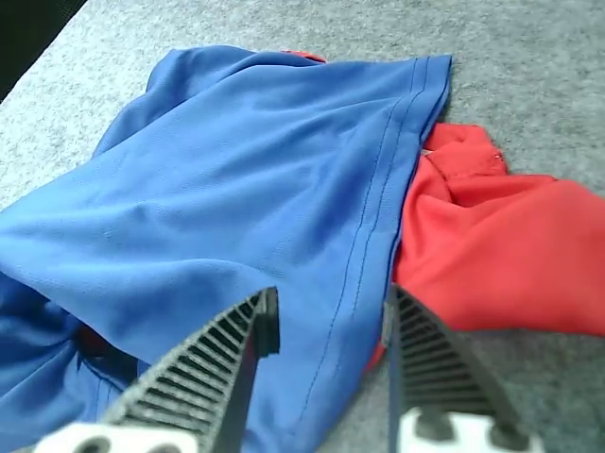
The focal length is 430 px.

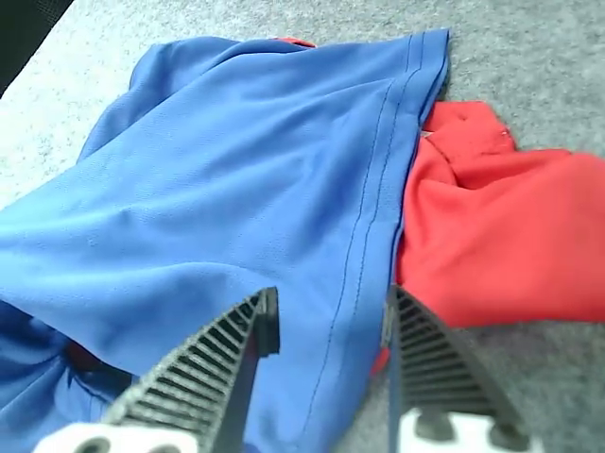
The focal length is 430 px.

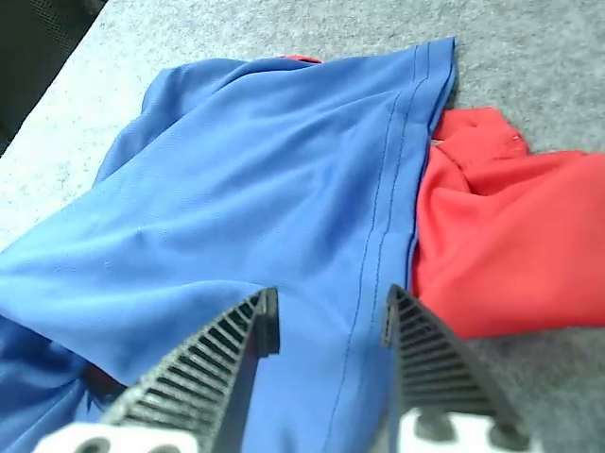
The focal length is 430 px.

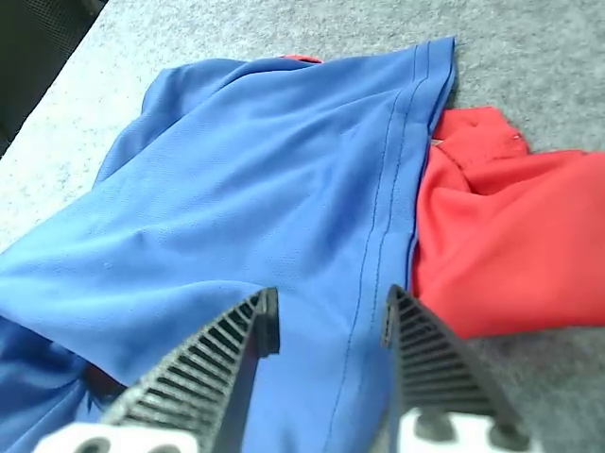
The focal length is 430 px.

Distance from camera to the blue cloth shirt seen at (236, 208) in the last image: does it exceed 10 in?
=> No
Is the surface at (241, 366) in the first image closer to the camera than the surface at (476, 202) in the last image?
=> Yes
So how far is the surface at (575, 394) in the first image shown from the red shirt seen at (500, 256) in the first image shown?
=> 2.3 in
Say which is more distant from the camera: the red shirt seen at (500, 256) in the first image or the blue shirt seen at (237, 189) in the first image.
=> The blue shirt
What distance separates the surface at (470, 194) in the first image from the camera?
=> 7.5 in
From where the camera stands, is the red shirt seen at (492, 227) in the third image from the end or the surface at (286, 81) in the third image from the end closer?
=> The red shirt seen at (492, 227) in the third image from the end
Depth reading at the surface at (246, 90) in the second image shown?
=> 8.8 in
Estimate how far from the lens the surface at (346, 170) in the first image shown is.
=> 8.0 in
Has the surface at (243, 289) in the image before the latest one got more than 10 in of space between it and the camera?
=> No
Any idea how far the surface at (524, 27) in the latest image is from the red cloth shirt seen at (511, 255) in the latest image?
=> 5.4 in
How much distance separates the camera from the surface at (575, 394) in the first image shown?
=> 6.3 in
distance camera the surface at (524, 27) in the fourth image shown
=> 8.5 in
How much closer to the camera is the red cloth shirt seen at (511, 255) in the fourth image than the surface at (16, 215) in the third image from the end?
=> 2.2 in
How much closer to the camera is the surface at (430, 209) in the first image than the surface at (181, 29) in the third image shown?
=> 6.2 in
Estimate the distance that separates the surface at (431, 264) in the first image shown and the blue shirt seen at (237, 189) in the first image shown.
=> 4.0 in
